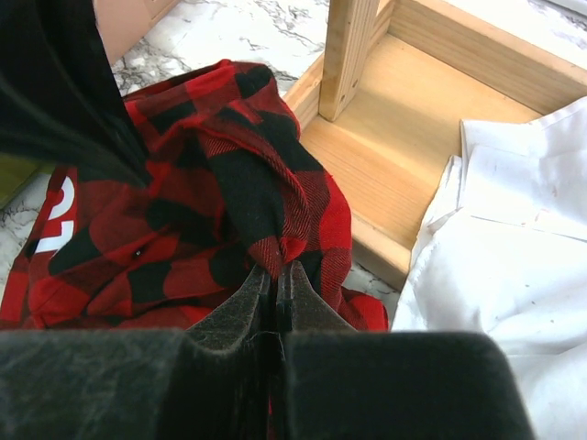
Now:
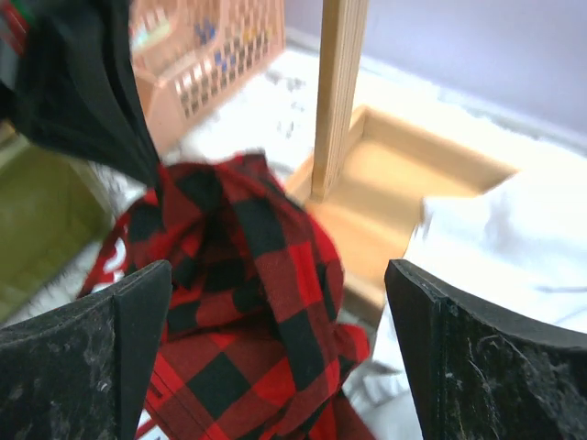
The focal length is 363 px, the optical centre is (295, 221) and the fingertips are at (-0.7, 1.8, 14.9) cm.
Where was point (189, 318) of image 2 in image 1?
[156, 286]
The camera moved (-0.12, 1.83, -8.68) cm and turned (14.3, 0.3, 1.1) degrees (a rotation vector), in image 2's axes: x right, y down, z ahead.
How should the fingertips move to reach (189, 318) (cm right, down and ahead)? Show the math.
In image 1: (156, 286)
Lens distortion: small
Without the rotation = (156, 286) rotated by (-14.3, -0.3, -1.1) degrees = (145, 389)
Shift in y = 389 - 318 = 71 px
Pixels from centre = 389 - 221 = 168 px
Depth = (focal length * move down - pixels from centre * move ahead) / shift = (363 * 1.83 - 168 * (-8.68)) / 71 = (664.29 - (-1458.24)) / 71 = 2122.53 / 71 = 29.9 cm
Right of the camera = (x - centre x) * depth / focal length = (189 - 295) * 29.9 / 363 = -8.7 cm
Down from the camera = (y - centre y) * depth / focal length = (318 - 221) * 29.9 / 363 = 8.0 cm
From the fingertips = (right, down, depth) - fingertips = (-8.7, 8.0, 29.9) - (-0.7, 1.8, 14.9) = (-8.0, 6.2, 15.0) cm
Between the fingers? no
